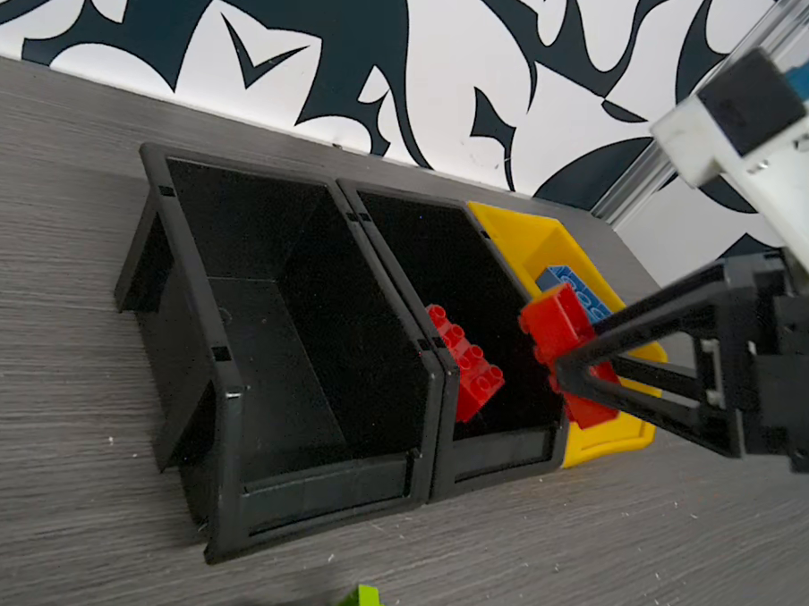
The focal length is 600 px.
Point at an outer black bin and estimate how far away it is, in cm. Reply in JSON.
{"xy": [298, 375], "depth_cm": 36.0}
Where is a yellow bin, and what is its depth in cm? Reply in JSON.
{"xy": [531, 238], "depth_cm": 49.3}
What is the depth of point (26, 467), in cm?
25.1
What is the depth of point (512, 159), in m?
0.795
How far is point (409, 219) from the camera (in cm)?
41.3
